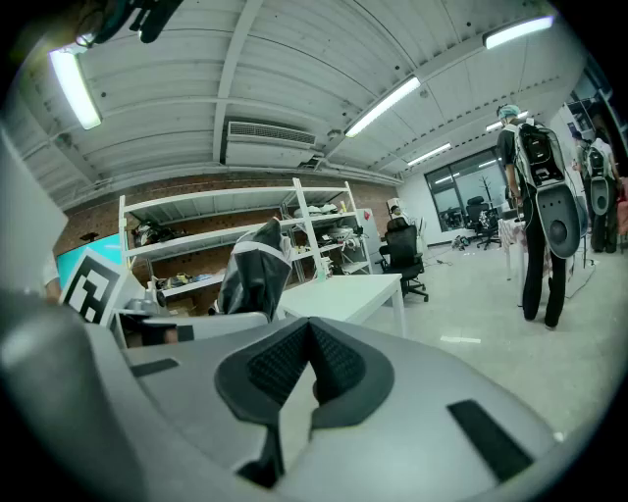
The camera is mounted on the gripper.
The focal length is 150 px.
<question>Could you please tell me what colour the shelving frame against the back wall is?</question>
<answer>The shelving frame is white.</answer>
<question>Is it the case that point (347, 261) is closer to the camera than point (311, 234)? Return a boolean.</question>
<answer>False</answer>
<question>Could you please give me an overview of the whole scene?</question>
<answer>This is a wide, fisheye view of an indoor workspace with shelves of assorted items, a table and office chairs. People wearing large backpack-like gear stand on the right, and a grey gripper with dark jaws fills the foreground.</answer>
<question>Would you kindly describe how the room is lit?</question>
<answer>The room is lit by long, bright tube lights mounted on the ceiling.</answer>
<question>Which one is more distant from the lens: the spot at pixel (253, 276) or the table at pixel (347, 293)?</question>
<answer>The table.</answer>
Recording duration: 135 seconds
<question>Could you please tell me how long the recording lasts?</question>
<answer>The recording lasts 135 seconds.</answer>
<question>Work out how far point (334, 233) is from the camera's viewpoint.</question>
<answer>2.27 m.</answer>
